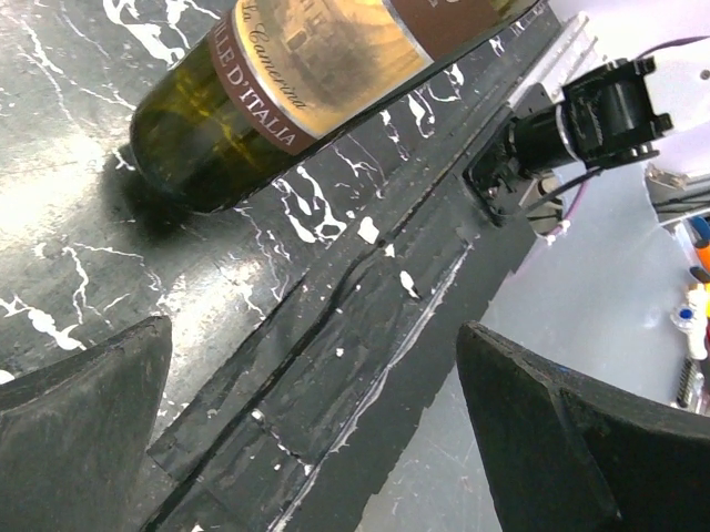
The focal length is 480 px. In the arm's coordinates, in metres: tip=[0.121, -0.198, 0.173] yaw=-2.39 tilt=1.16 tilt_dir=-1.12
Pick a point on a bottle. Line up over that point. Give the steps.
Bottle: at (300, 63)
Spot straight below the gripper: (156, 342)
Error right in the image ≈ 0.007 m
Error up in the image ≈ 0.104 m
Image right, in the arm's axes = (cos(yaw), sin(yaw)) = (cos(-2.39), sin(-2.39)) = (-0.731, -0.683)
Image up, in the arm's axes = (-sin(yaw), cos(yaw)) = (0.683, -0.731)
Move = error right * image right + error up * image up = 0.007 * (-0.731, -0.683) + 0.104 * (0.683, -0.731) = (0.066, -0.081) m
Target = tip + move = (0.121, -0.198) + (0.066, -0.081) = (0.187, -0.279) m
Distance to move = sqrt(0.066^2 + (-0.081)^2) = 0.104 m
Lined up before moving (within 0.02 m)? 0.104 >= 0.02, so no
